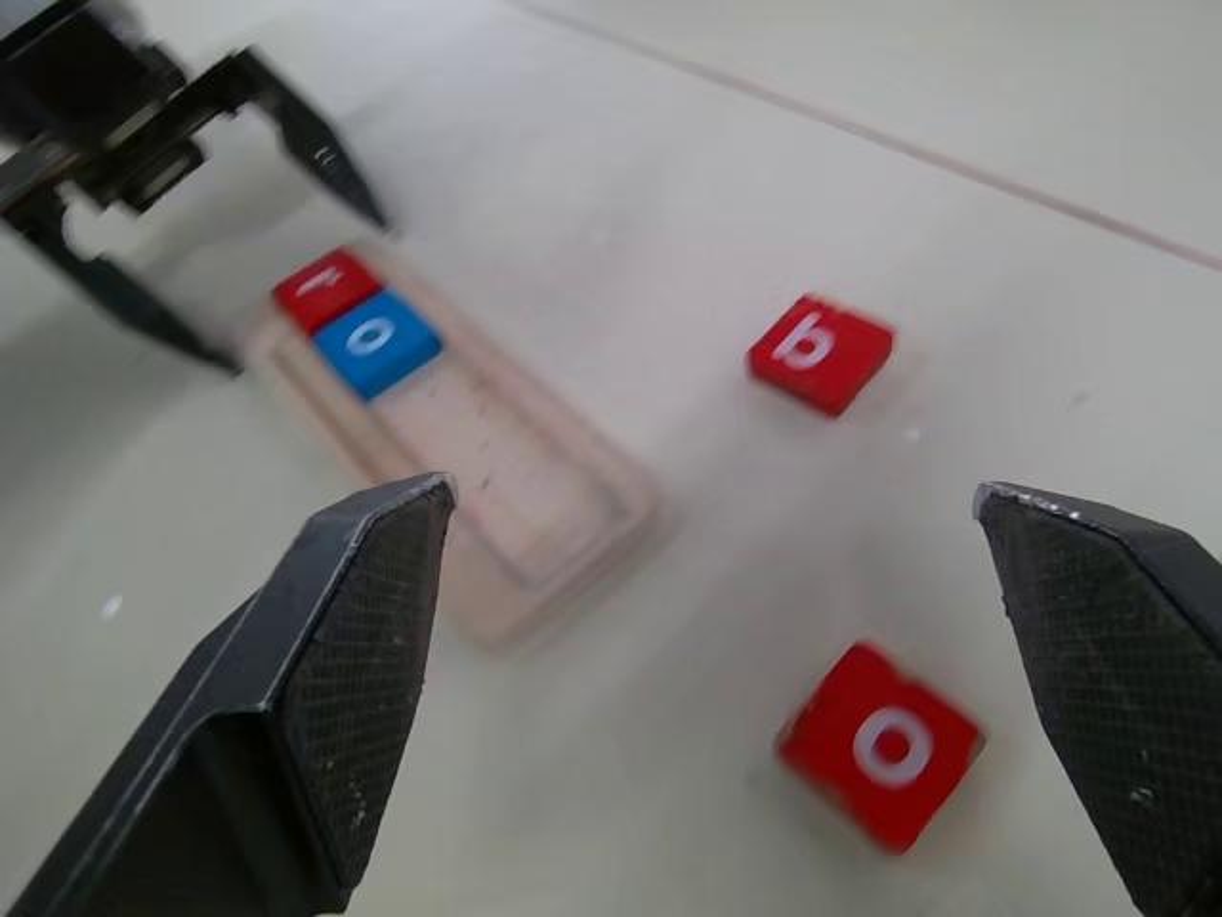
With the gripper opened to 6.2 cm, will the blue block fit between the fingers?
[A] Yes
[B] No
[A]

From this vantage point, how far off is the blue block?
[A] 23.1 cm
[B] 48.4 cm
[A]

